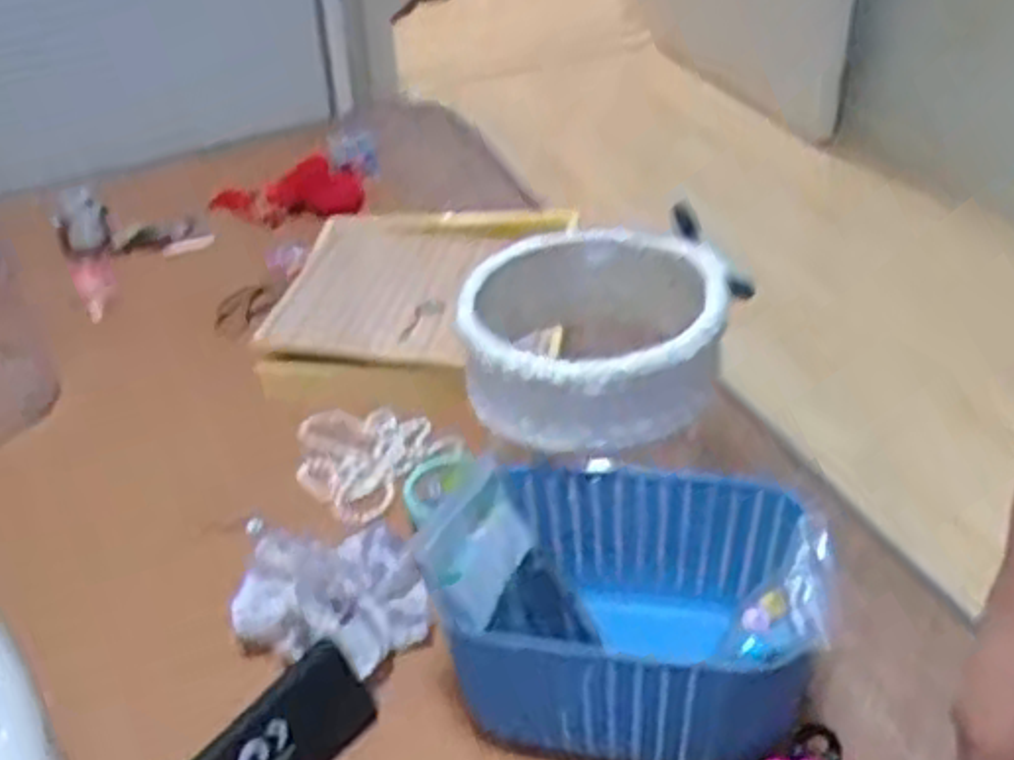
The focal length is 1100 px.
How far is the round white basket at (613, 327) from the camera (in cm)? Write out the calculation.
Edge pixels: (453, 325), (727, 325)
Physical size ≈ 19.0 cm
Size in pixels = 727 - 453 = 274 px
Depth = focal length · physical size / size in pixels = 1100 · 19.0 / 274 = 76.3 cm
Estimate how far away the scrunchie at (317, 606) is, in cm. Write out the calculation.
Edge pixels: (229, 607), (431, 608)
Physical size ≈ 14.4 cm
Size in pixels = √((431 - 229)² + (608 - 607)²) = 202 px
Depth = focal length · physical size / size in pixels = 1100 · 14.4 / 202 = 78.4 cm
